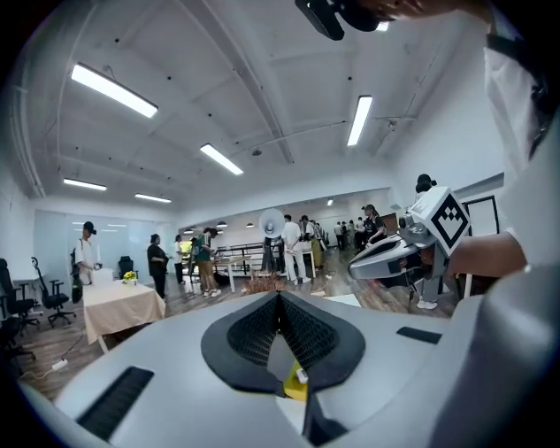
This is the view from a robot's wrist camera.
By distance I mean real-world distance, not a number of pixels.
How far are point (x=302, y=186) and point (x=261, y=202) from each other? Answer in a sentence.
I get 1.29 metres.
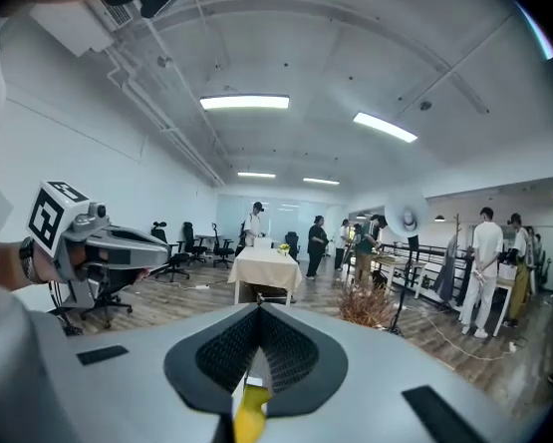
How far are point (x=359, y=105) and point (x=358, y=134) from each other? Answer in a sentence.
I get 0.97 metres.
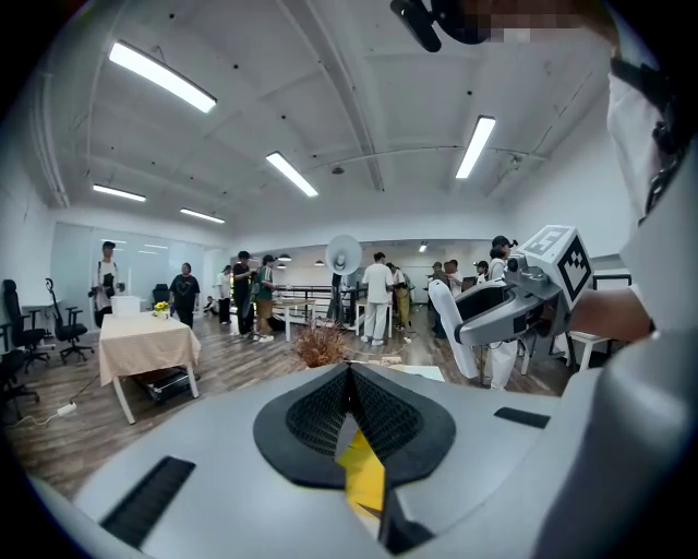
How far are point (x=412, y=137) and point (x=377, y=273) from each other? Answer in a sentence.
I get 2.37 metres.
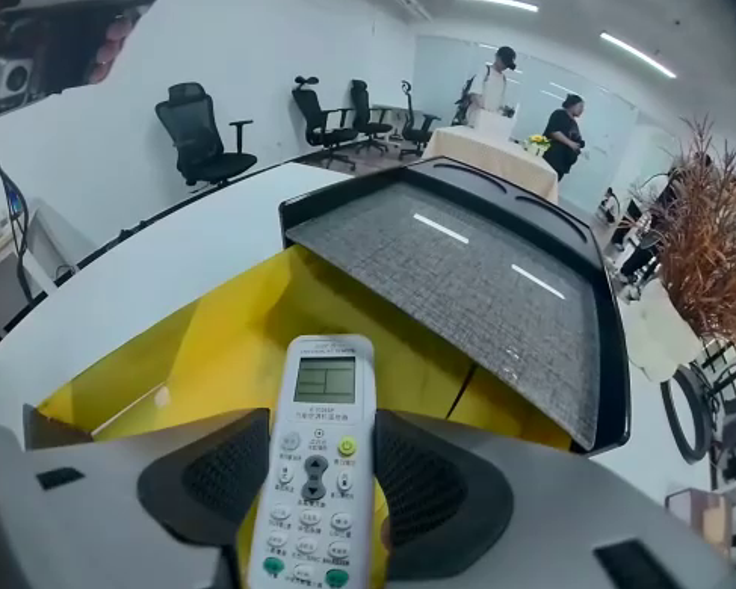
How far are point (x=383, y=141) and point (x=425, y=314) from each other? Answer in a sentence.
I get 5.15 metres.
